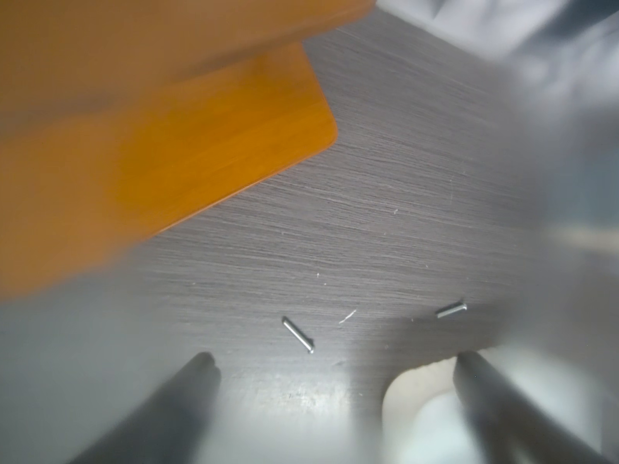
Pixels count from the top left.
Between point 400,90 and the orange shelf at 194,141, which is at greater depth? Point 400,90 lies farther out.
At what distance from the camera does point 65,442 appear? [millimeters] The depth is 226 millimetres.
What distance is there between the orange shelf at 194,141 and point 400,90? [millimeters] Approximately 229 millimetres.
